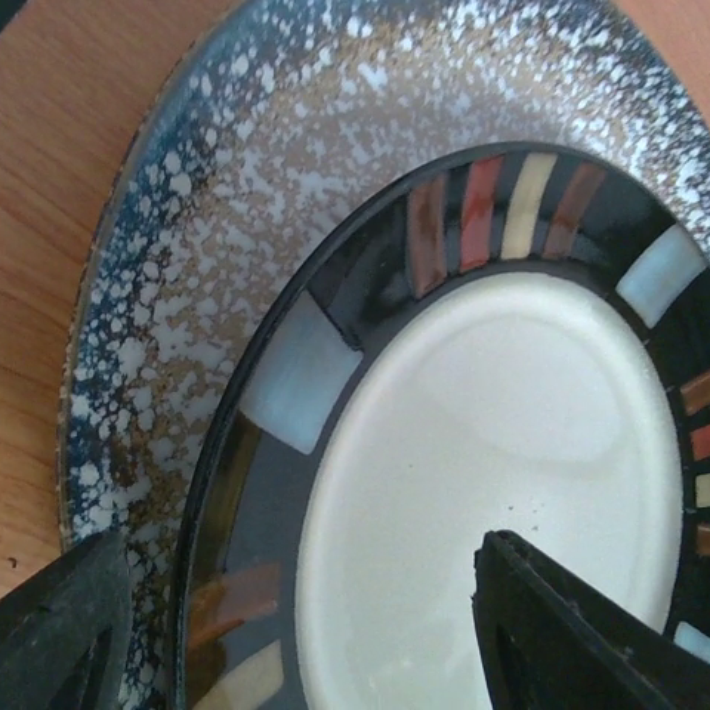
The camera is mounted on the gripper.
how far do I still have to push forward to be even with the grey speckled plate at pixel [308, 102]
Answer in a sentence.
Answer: The forward distance from the fingertips along the approach axis to the grey speckled plate at pixel [308, 102] is 3.4 in.
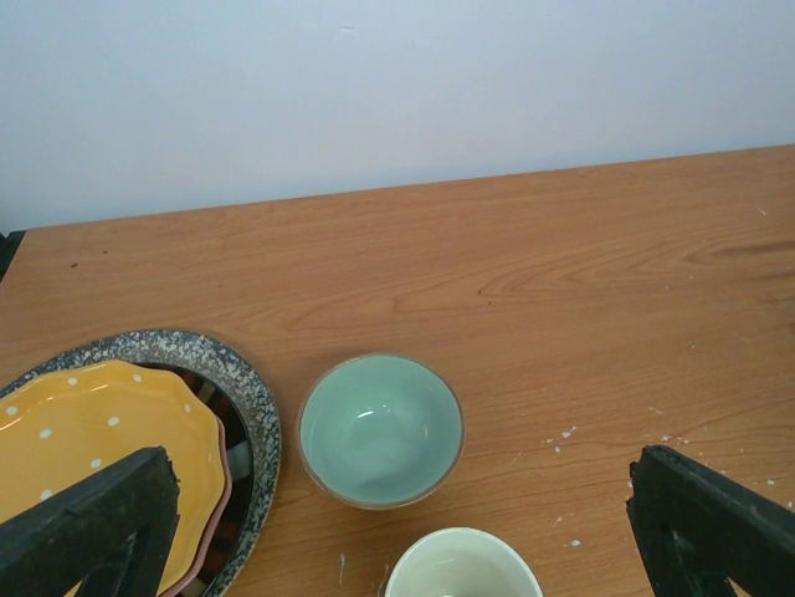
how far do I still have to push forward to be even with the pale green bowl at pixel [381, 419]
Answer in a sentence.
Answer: The forward distance from the fingertips along the approach axis to the pale green bowl at pixel [381, 419] is 9.6 in.
